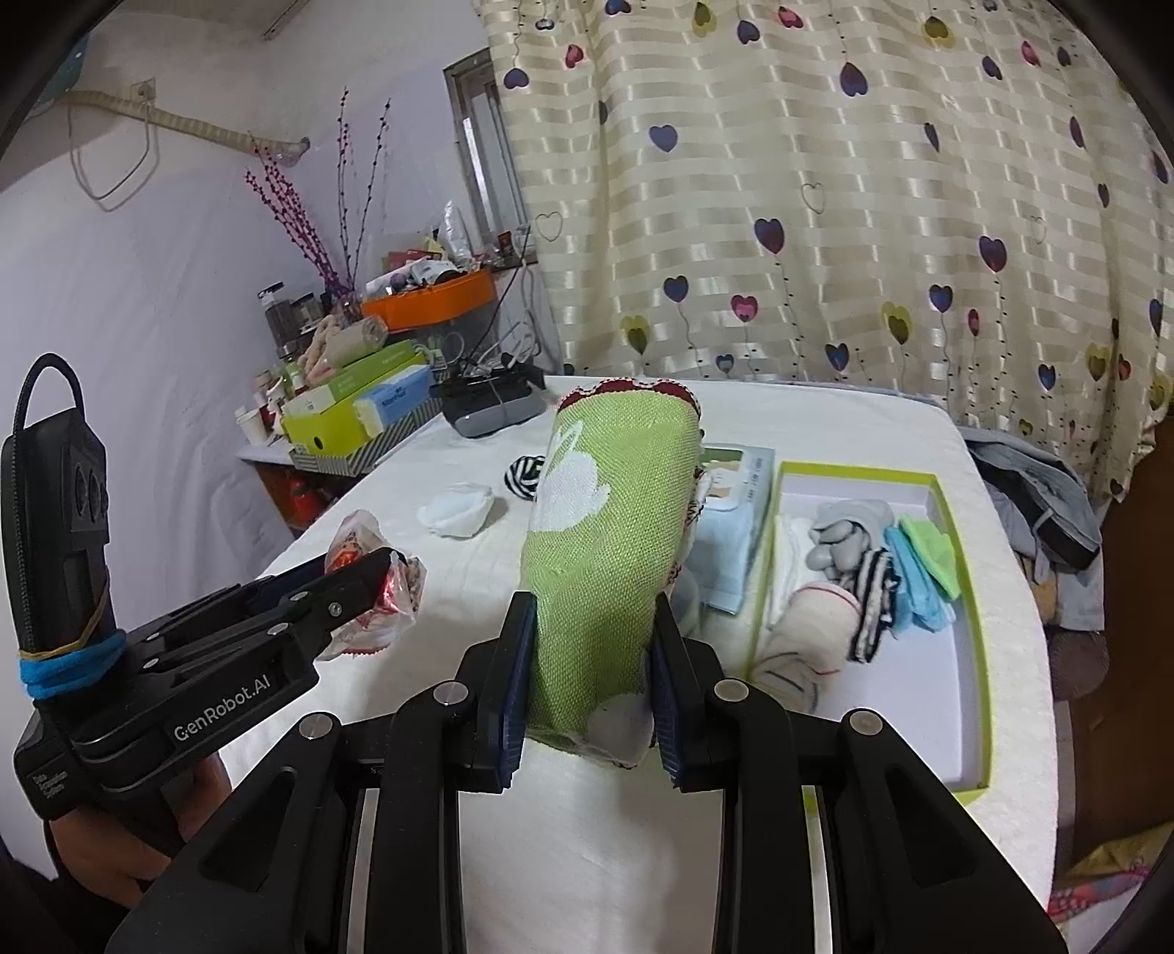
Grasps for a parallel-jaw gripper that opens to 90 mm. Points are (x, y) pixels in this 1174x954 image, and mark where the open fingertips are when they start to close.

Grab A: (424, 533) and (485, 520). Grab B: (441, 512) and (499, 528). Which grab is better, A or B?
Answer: B

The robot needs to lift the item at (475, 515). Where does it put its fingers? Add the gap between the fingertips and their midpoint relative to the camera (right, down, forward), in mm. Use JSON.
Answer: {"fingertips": [[420, 536], [500, 500]], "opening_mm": 88, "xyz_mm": [-122, 26, 436]}

